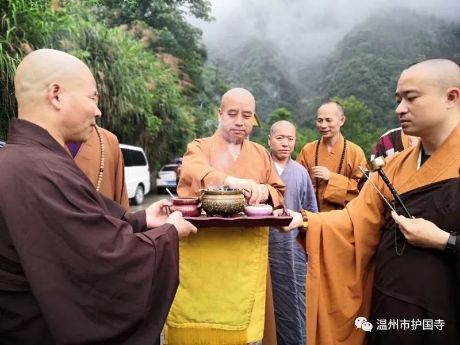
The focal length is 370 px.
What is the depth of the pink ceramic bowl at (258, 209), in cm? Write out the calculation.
Edges: (244, 211), (273, 209)
Physical size ≈ 16.7 cm
Size in the image = sqrt((273 - 244)^2 + (211 - 209)^2) = 29 px
Distance = focal length * physical size / size in the image = 370 * 16.7 / 29 = 213.1 cm
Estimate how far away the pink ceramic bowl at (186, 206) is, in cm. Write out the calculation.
Edges: (170, 208), (201, 208)
Physical size ≈ 17.8 cm
Size in the image = 201 - 170 = 31 px
Distance = focal length * physical size / size in the image = 370 * 17.8 / 31 = 212.5 cm
